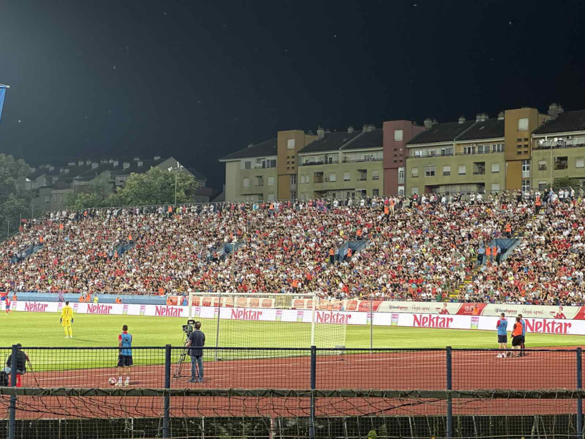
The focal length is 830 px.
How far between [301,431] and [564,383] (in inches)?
347

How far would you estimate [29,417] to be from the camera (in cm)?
1379

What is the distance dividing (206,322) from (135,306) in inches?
901

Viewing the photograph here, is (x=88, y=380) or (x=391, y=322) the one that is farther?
(x=391, y=322)

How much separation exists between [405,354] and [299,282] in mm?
30836

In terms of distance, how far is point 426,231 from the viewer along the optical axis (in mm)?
60156

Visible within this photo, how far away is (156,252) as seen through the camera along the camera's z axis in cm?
7438

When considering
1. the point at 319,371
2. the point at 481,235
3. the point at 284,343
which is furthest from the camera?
the point at 481,235

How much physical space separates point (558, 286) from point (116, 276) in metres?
39.1

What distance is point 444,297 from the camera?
51250mm

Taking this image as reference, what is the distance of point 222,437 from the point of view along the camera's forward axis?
1323 centimetres

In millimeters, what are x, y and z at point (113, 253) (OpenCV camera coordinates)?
(-16794, 3187, 77688)

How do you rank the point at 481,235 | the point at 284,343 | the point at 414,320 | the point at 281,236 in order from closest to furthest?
the point at 284,343, the point at 414,320, the point at 481,235, the point at 281,236

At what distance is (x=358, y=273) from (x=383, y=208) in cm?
997

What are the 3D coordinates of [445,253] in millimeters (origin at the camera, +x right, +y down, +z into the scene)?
(10412, 2309, 56281)

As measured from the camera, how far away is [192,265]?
226 ft

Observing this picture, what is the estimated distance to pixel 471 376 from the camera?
21.9 metres

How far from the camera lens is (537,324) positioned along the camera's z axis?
42.7 meters

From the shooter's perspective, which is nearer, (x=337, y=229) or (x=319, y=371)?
(x=319, y=371)

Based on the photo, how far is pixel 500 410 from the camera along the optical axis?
15930mm

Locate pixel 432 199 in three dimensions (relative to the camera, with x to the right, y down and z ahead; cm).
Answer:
(1091, -153, 6438)

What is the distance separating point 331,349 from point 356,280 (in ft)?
149

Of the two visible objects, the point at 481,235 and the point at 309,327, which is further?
the point at 481,235
